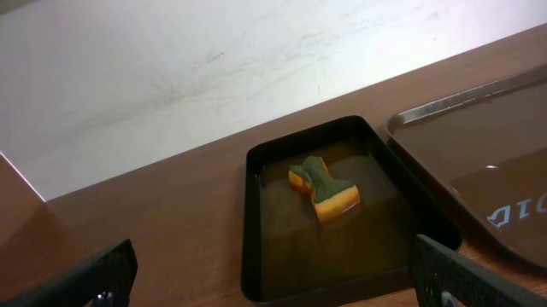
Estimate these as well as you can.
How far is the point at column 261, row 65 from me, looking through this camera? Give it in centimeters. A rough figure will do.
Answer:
about 56 cm
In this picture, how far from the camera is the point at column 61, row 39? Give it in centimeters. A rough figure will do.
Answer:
about 50 cm
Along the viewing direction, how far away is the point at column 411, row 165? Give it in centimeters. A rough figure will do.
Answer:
about 36 cm
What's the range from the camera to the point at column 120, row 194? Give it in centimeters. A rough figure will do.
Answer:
about 56 cm
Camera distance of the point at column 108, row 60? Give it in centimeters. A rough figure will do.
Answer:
about 53 cm
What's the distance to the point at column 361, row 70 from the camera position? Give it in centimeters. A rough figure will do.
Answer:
about 59 cm
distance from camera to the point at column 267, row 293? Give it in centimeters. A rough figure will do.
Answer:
about 27 cm
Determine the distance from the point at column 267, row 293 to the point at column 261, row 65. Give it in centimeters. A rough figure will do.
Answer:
about 43 cm
